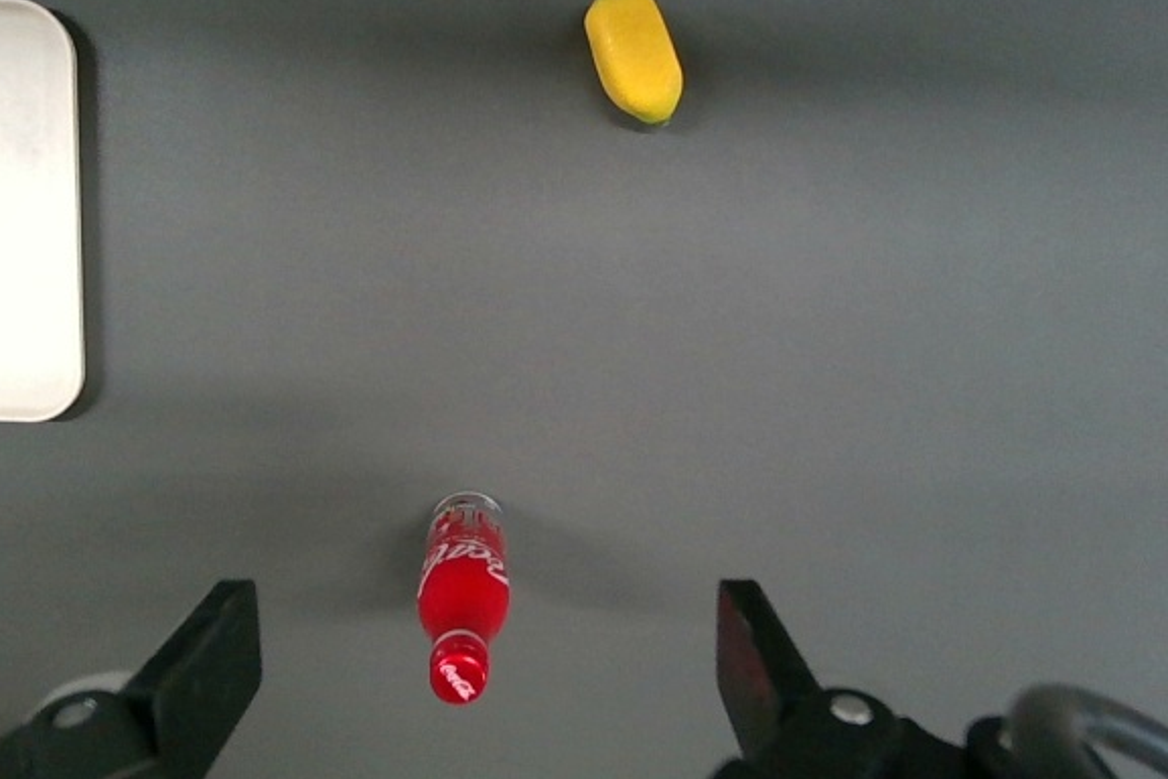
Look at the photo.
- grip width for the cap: 2.7 centimetres
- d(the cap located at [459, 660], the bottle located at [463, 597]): 4.5 centimetres
